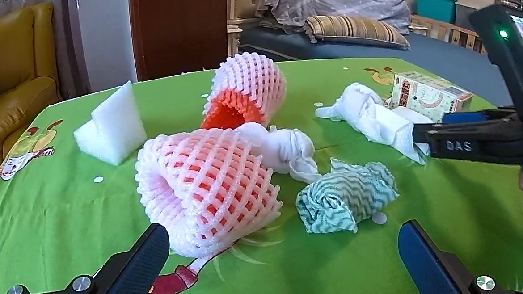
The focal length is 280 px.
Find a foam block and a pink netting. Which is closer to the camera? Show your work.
Foam block: at (115, 132), depth ≈ 23.0 cm
Pink netting: at (204, 187), depth ≈ 13.5 cm
Compare the depths: 13.5 < 23.0
Closer to the camera: pink netting
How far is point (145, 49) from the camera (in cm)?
63.2
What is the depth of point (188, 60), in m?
0.72
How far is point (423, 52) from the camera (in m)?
1.38
